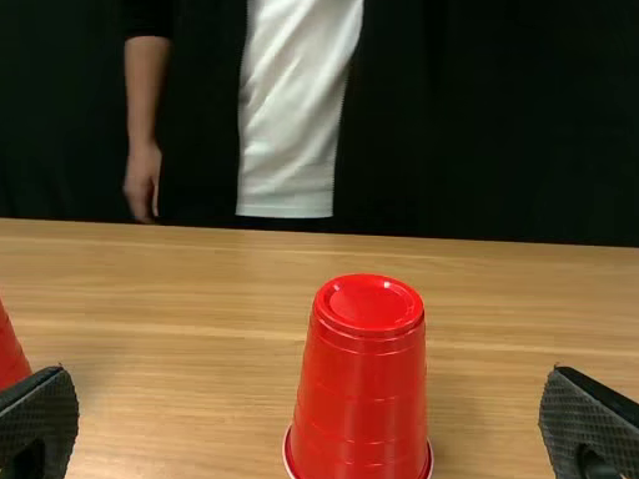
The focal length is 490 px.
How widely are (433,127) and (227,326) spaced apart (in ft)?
1.917

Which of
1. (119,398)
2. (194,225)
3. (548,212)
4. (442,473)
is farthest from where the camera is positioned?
(548,212)

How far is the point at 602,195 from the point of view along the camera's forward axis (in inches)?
38.22

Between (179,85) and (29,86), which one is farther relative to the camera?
(29,86)

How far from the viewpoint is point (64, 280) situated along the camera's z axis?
1.702 feet

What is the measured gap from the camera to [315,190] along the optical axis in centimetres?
70.5

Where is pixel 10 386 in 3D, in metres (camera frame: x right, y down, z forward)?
(-0.212, 0.101, 0.329)

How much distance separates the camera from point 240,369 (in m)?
0.396

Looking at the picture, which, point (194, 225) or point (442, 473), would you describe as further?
point (194, 225)

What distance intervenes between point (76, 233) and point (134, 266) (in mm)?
141

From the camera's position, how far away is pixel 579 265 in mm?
581

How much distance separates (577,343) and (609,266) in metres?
0.190

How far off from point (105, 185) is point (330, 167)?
41.8 cm

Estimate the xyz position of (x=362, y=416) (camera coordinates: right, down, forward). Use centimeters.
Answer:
(2.3, 9.5, 26.6)

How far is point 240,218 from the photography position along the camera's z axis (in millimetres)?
723

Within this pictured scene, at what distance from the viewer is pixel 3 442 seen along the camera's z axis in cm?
7.4

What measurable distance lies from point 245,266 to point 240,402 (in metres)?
0.219

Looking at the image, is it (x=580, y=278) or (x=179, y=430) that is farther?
(x=580, y=278)

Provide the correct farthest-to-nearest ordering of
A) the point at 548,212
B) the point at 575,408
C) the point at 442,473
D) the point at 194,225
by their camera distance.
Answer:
the point at 548,212, the point at 194,225, the point at 442,473, the point at 575,408

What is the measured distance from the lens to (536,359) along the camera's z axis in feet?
1.370

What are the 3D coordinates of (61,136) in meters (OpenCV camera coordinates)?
(-0.438, -0.175, 0.800)

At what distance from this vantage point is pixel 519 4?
0.805m

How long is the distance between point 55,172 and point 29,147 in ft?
0.190
